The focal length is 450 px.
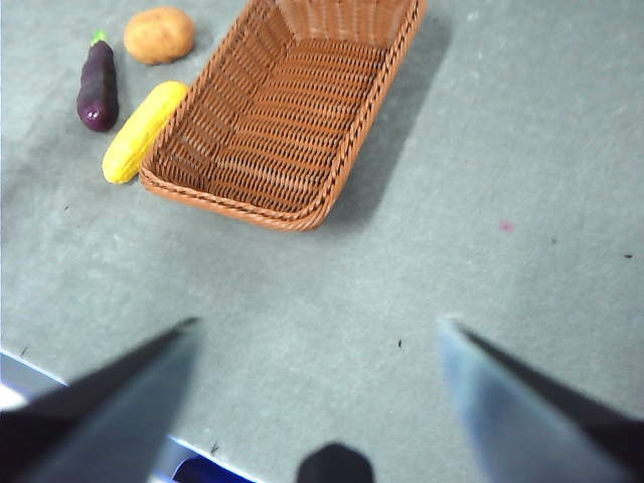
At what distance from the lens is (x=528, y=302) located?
13.58 inches

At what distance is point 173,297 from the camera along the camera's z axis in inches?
16.34

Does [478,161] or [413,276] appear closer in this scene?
[413,276]

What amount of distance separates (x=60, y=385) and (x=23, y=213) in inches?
8.42

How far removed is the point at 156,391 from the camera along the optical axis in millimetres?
89

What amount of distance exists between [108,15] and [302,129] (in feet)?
1.32

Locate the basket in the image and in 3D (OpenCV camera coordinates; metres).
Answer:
[346,140], at (0.014, -0.082, 0.372)

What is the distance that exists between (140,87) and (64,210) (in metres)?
0.18

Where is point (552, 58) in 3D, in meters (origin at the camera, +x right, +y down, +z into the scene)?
(0.217, -0.177, 0.444)

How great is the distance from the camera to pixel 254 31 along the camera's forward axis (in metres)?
0.48

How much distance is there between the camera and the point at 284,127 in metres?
0.46

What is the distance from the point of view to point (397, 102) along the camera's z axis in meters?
0.46

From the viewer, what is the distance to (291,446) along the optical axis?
33.6cm

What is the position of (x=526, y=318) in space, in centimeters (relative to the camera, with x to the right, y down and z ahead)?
(14.7, 5.9, 34.0)

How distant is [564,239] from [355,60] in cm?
27.8

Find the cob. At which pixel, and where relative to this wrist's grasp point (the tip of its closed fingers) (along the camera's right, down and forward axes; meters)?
(142,132), offset (-0.195, -0.138, 0.341)

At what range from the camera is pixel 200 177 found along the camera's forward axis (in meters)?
0.45

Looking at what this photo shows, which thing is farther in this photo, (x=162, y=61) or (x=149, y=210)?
(x=162, y=61)

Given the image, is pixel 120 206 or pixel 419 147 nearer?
pixel 419 147
